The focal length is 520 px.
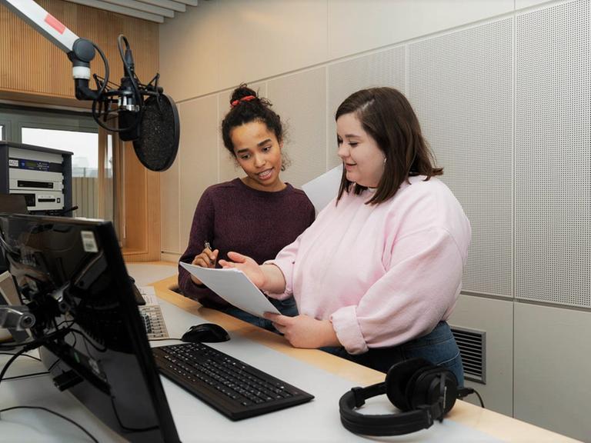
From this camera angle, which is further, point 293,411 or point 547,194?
point 547,194

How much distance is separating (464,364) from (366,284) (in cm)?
147

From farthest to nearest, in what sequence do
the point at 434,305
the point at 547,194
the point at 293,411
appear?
1. the point at 547,194
2. the point at 434,305
3. the point at 293,411

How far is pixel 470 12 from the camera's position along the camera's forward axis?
242 centimetres

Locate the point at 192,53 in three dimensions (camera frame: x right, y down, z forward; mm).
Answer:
(-856, -1401, 4297)

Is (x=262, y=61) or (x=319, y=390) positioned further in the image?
(x=262, y=61)

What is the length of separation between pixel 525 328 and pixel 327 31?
2.00 metres

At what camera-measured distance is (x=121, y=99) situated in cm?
139

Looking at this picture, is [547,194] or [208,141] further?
[208,141]

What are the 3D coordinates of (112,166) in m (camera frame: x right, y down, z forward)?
(-1.66, -0.50, 4.69)

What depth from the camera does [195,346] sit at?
133 cm

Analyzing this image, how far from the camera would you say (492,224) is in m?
2.38

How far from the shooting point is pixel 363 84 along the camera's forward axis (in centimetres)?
291

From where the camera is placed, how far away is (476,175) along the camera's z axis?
243 cm

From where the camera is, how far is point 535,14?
220 cm

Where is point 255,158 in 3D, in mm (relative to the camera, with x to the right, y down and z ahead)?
(-157, -252, 2045)

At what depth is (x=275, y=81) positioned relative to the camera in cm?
351

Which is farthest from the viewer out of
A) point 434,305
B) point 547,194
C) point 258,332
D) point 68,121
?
point 68,121

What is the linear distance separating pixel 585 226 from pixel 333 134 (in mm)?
1506

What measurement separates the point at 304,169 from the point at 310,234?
1744 millimetres

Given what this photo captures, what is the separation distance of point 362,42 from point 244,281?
2072 mm

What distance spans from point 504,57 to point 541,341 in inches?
50.0

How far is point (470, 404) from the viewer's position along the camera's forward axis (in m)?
1.01
